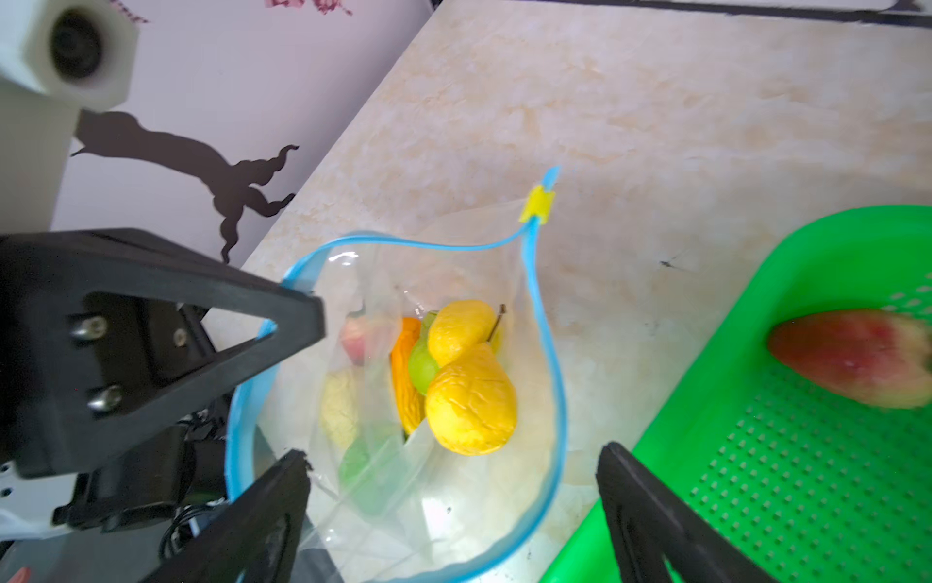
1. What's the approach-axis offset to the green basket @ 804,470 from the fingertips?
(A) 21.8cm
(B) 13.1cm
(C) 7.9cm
C
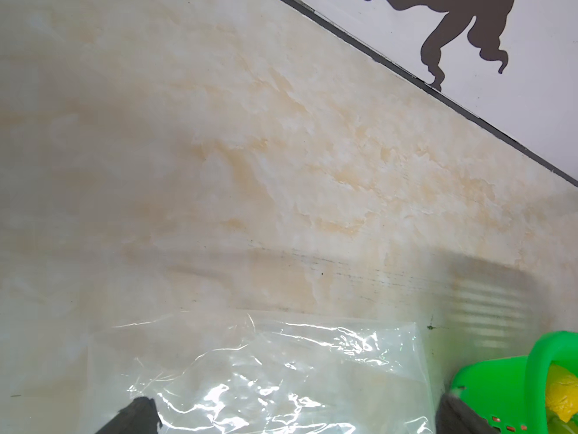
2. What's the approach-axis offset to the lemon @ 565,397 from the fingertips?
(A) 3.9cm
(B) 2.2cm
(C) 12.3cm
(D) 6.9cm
C
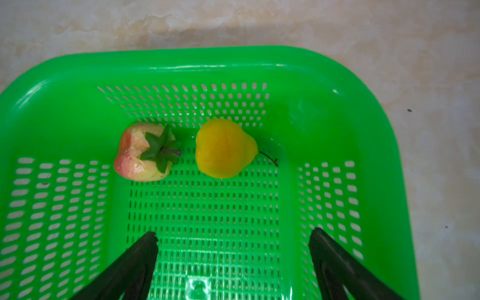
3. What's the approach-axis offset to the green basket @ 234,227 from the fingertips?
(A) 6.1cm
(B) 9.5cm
A
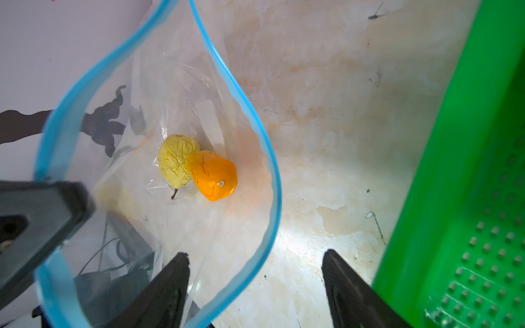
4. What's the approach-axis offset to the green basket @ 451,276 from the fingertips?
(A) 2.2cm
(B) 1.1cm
A
